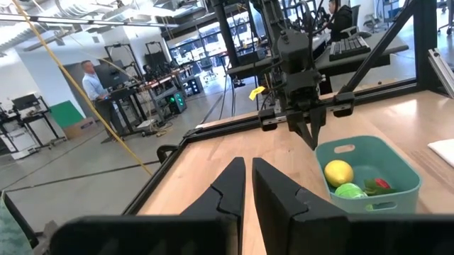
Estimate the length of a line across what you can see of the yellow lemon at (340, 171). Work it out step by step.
Actual size ≈ 4.1 cm
Edges: (325, 177), (351, 167)
Size in the image = √((351 - 325)² + (177 - 167)²) = 28 px
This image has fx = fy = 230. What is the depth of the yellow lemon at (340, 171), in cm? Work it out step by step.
Distance = focal length · actual size / size in the image = 230 · 4.1 / 28 = 33.7 cm
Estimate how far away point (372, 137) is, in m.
0.377
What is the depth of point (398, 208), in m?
0.265
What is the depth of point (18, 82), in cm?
490.3
